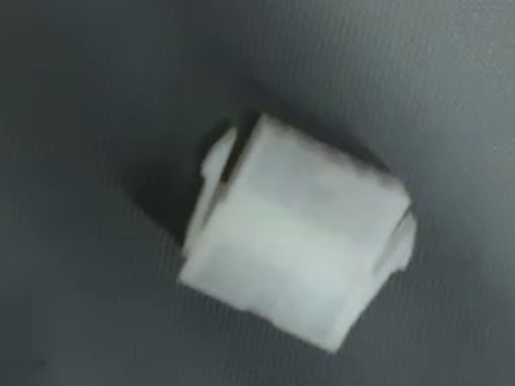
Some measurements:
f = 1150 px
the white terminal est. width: 1.1 inches
